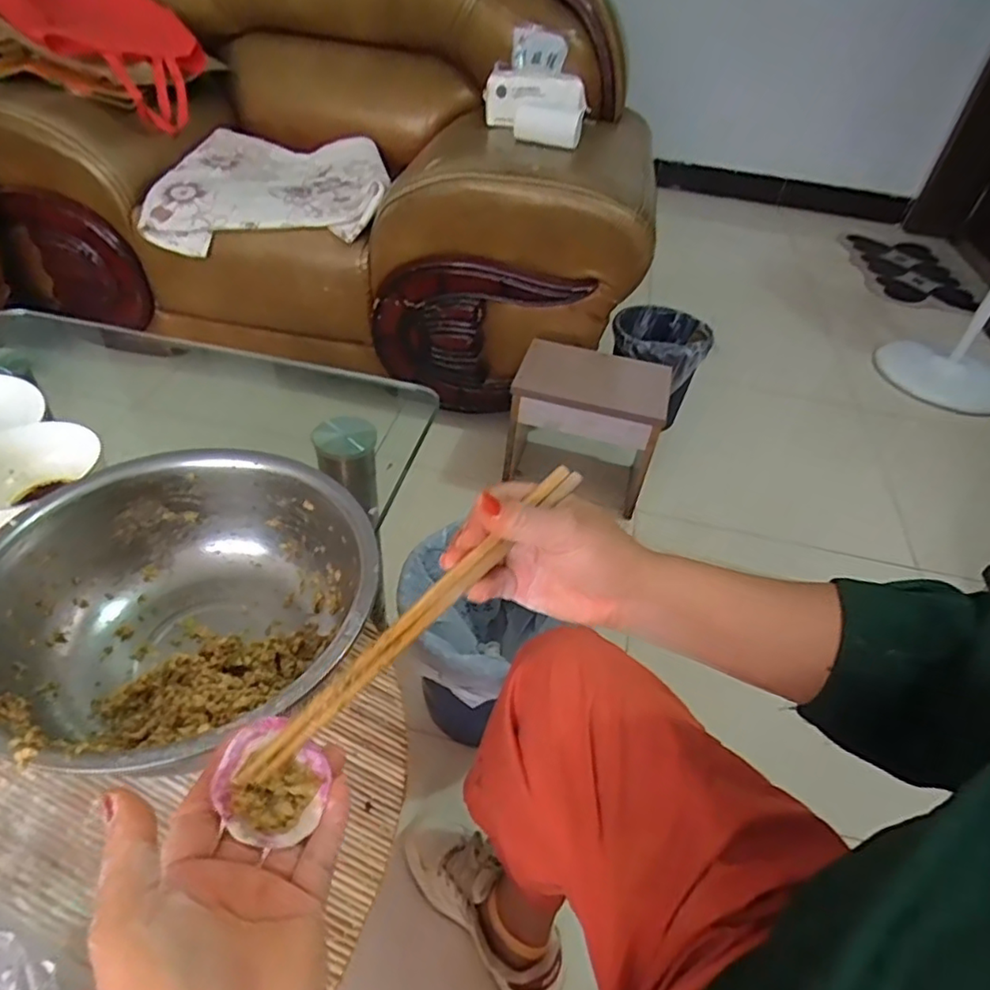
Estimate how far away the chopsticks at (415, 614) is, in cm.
34.0
